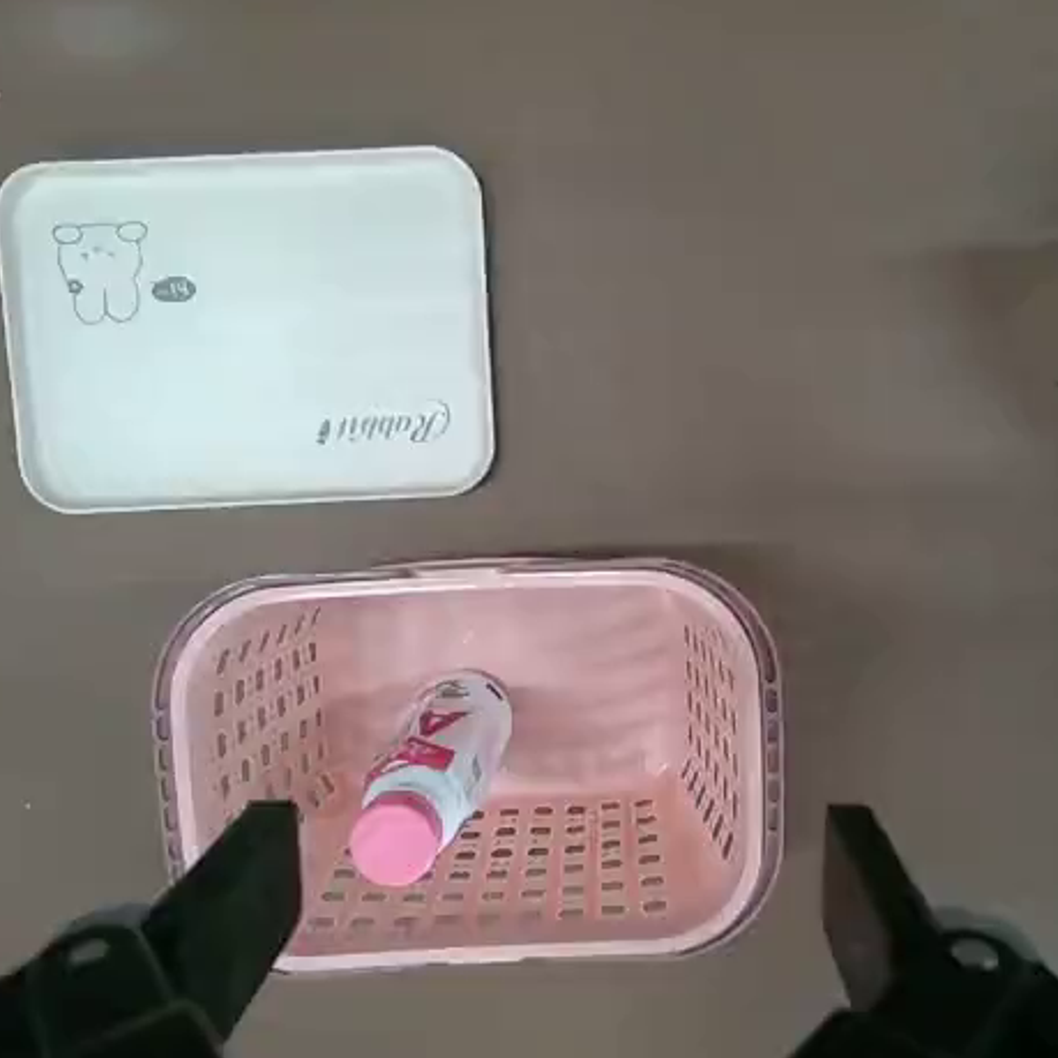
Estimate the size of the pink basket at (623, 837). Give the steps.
Actual span ≈ 29.6 cm
Edges: (160, 778), (779, 748)
Span in pixels = √((779 - 160)² + (778 - 748)²) = 620 px
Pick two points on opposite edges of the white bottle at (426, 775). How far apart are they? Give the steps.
Actual span ≈ 5.3 cm
Edges: (388, 749), (473, 808)
Span in pixels = √((473 - 388)² + (808 - 749)²) = 103 px
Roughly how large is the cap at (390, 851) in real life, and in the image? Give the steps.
Actual span ≈ 4.1 cm
Edges: (380, 884), (410, 794)
Span in pixels = √((410 - 380)² + (884 - 794)²) = 95 px
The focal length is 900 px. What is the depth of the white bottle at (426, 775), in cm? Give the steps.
Depth = focal length × actual span / span in pixels = 900 × 5.3 / 103 = 46.3 cm
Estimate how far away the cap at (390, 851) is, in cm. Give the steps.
Depth = focal length × actual span / span in pixels = 900 × 4.1 / 95 = 38.8 cm
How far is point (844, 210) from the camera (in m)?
0.578
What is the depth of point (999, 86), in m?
0.574
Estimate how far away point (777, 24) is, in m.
0.568
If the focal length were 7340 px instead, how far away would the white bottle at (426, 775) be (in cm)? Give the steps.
Depth = focal length × actual span / span in pixels = 7340 × 5.3 / 103 = 377.7 cm
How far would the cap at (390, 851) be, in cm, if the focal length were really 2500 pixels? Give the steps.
Depth = focal length × actual span / span in pixels = 2500 × 4.1 / 95 = 107.9 cm
